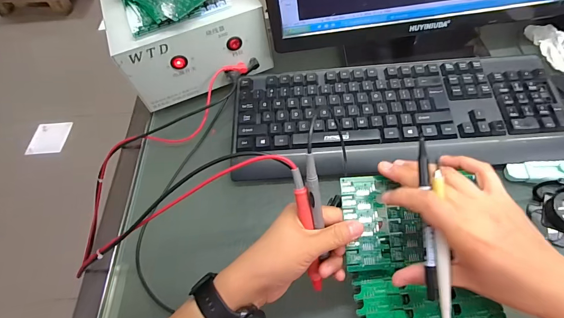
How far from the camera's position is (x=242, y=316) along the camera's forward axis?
0.275 meters

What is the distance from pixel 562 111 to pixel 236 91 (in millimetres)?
434

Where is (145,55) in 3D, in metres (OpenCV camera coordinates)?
(-0.176, -0.135, 0.422)

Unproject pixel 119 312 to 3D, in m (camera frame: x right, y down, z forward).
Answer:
(-0.180, 0.170, 0.376)

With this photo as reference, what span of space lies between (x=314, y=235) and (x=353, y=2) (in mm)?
551

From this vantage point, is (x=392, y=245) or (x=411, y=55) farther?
(x=411, y=55)

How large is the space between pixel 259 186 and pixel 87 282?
0.736 ft

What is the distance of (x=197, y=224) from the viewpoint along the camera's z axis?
411 mm

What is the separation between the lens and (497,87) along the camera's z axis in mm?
411

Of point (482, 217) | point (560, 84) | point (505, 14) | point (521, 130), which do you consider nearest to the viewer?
point (482, 217)

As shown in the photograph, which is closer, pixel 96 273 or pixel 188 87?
pixel 96 273

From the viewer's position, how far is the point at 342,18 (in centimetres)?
42.6

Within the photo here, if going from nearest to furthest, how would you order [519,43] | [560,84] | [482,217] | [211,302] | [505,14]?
[482,217], [211,302], [560,84], [519,43], [505,14]

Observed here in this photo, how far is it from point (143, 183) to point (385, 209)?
326 millimetres

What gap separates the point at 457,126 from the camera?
15.61 inches

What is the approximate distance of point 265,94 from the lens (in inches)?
17.78

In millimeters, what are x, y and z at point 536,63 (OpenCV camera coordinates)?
(353, -133, 417)

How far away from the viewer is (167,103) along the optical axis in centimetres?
49.3

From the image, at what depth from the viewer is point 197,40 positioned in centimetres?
43.0

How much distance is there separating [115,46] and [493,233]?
460 mm

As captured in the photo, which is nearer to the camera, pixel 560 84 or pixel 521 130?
pixel 521 130

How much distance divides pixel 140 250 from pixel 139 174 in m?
0.113

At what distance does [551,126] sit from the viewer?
37.8 cm
